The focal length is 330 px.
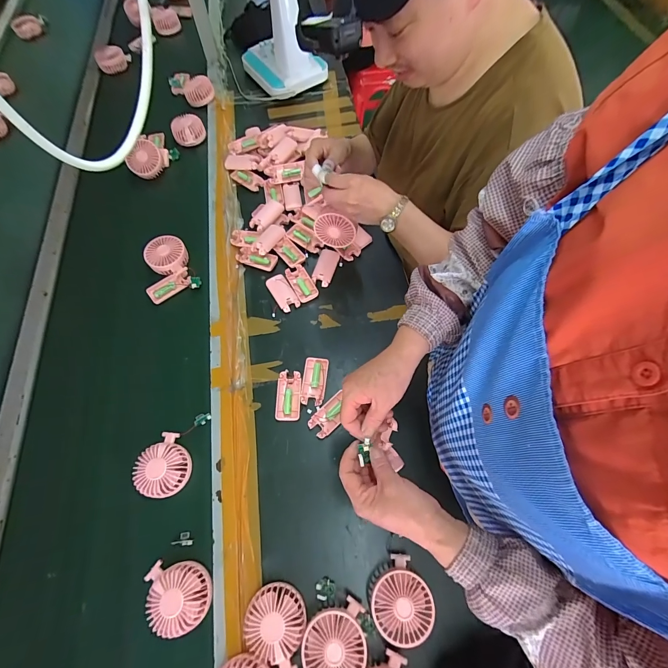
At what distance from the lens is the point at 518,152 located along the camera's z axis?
32.0 centimetres

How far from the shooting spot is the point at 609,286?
17.7 cm

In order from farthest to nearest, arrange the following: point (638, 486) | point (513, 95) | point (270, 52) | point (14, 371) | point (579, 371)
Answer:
point (270, 52) > point (14, 371) > point (513, 95) > point (579, 371) > point (638, 486)

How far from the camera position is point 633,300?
0.173m

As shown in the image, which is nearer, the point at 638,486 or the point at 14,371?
the point at 638,486

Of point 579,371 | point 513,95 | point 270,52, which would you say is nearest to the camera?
point 579,371

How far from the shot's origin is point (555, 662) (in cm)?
26.2

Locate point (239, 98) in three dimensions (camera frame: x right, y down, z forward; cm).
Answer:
(-31.5, -77.5, 109.4)

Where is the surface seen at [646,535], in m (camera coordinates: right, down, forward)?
(0.150, 0.098, 0.157)

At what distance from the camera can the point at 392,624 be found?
453 millimetres

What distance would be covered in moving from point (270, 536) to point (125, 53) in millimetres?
1588

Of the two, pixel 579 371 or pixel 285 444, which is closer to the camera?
pixel 579 371

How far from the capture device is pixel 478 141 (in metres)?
0.521

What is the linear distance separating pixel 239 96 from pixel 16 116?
1099 millimetres

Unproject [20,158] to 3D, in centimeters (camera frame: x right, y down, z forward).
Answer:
(-102.7, -57.3, 106.0)

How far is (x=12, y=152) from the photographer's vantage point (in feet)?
3.463

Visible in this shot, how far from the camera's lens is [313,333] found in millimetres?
699

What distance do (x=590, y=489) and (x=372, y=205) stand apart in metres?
0.484

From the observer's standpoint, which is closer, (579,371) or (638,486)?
(638,486)

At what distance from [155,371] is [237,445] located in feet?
1.060

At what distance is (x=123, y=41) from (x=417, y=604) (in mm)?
1805

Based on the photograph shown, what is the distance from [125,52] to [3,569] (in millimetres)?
1539

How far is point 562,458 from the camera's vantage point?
0.629 feet
